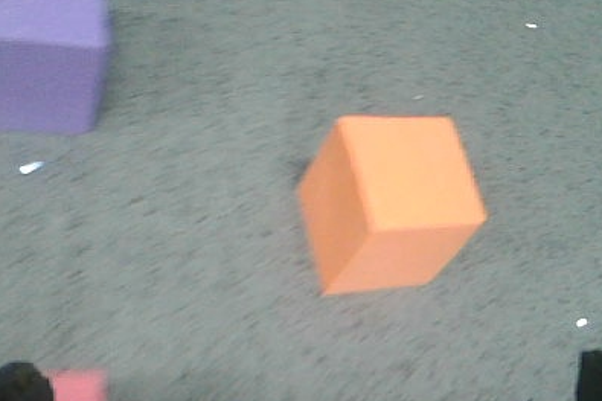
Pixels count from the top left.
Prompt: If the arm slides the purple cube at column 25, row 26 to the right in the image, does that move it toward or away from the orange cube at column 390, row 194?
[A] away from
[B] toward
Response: B

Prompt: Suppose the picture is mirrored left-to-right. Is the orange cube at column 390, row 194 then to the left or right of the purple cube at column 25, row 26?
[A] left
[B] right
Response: A

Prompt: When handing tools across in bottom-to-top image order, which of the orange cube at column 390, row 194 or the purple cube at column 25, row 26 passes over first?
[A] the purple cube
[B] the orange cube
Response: B

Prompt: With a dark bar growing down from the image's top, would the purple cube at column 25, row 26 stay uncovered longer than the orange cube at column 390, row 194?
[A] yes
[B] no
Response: B

